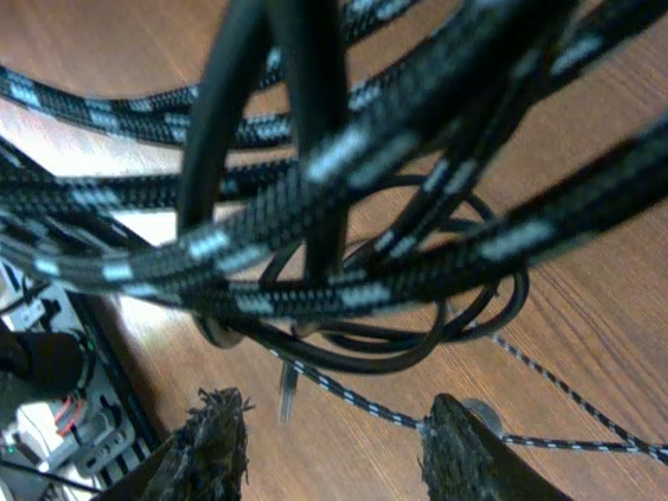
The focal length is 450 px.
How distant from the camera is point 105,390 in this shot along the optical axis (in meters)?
0.407

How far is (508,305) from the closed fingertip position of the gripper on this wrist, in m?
0.285

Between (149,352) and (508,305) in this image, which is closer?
(508,305)

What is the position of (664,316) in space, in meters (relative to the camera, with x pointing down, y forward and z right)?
(0.047, 0.317, 0.237)

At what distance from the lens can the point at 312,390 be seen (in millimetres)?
383

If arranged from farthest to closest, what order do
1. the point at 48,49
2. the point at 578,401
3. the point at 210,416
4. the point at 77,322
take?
the point at 48,49 → the point at 77,322 → the point at 578,401 → the point at 210,416

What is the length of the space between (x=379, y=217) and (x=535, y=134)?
14.5 centimetres

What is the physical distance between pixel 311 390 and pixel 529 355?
0.177m

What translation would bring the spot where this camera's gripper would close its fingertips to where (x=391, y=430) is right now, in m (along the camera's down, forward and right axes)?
(0.108, 0.262, 0.045)

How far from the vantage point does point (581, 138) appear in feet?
1.170

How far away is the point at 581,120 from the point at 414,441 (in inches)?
11.37

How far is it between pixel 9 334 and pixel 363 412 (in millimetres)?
276

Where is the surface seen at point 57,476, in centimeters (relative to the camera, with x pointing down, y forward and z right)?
(19.9, 39.8, -24.3)

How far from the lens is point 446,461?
3.14 inches

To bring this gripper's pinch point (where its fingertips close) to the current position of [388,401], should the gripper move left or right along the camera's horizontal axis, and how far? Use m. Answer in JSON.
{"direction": "right", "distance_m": 0.043}

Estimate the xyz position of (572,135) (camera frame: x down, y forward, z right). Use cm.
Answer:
(-9.2, 35.9, 19.2)

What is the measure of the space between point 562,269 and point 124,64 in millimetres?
505

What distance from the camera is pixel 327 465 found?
0.367 metres

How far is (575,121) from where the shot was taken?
1.183 ft

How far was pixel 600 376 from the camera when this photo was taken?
32.2 cm

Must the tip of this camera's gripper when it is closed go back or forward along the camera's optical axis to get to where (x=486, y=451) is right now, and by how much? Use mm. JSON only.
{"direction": "back", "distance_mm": 28}

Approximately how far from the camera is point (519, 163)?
0.367 metres

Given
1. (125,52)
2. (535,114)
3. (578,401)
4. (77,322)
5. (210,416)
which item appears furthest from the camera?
(125,52)

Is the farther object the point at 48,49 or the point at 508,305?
the point at 48,49

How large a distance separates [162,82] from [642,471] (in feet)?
1.822

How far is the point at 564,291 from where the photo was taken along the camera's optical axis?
33.9cm
